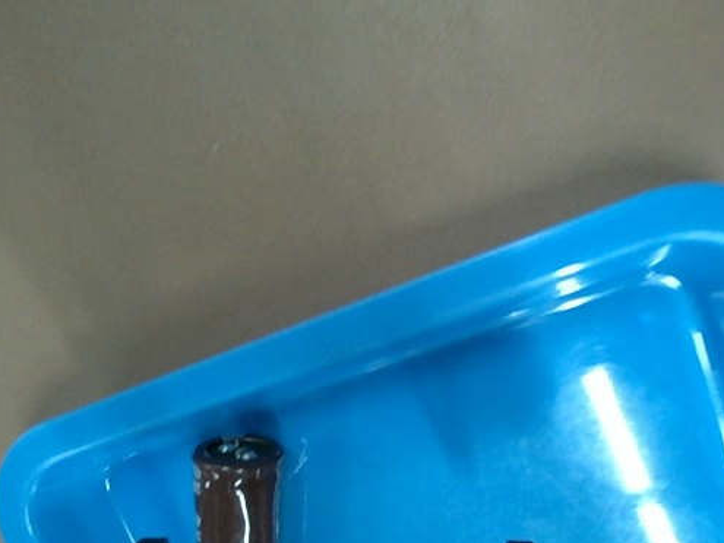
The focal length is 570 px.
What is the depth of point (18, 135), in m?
0.20
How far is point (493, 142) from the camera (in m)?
0.17
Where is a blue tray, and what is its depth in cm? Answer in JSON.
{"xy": [340, 315], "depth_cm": 15.5}
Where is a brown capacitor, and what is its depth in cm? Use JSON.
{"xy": [237, 534], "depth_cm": 18.1}
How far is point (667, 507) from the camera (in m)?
0.18
